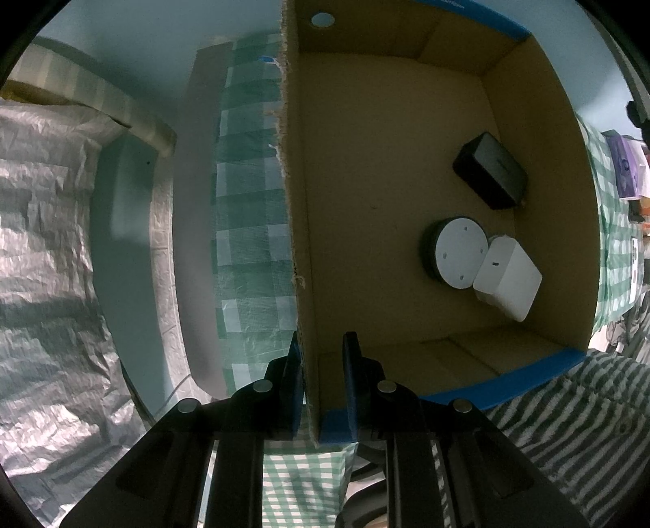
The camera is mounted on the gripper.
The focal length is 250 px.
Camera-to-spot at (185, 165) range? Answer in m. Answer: 0.185
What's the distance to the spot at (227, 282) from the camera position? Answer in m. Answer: 0.196
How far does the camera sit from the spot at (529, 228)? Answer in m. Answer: 0.173
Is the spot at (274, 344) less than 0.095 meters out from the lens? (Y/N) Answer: N
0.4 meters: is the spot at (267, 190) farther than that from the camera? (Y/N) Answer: N
